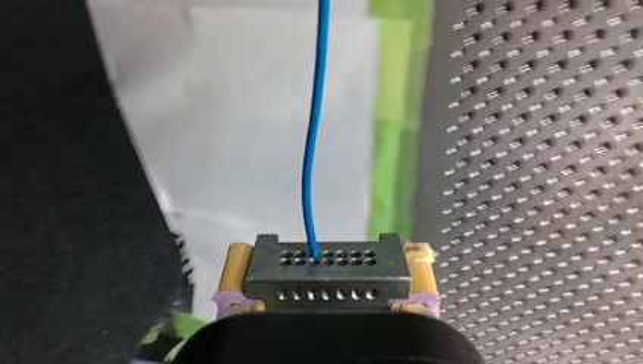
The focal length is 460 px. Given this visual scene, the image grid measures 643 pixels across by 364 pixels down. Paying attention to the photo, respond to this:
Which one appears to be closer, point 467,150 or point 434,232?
point 467,150

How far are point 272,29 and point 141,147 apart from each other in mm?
244

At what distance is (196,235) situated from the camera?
586 mm

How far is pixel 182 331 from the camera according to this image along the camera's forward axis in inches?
26.97

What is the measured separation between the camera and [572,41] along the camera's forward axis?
318 millimetres

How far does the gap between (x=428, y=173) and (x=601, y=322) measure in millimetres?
205

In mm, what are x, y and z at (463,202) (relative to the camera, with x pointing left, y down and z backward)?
(-126, 7, -412)

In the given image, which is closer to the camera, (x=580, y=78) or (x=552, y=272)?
(x=580, y=78)

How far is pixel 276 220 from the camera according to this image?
1.656 feet

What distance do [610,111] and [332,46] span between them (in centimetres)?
21.5

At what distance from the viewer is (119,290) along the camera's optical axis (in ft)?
1.746

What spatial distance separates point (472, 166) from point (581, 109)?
0.296ft

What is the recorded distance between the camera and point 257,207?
0.510 meters

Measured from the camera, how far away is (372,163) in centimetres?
42.1

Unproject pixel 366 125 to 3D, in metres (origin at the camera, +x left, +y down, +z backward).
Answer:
(-0.038, -0.062, -0.404)

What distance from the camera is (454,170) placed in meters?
0.400

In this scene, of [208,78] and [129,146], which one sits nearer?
[208,78]
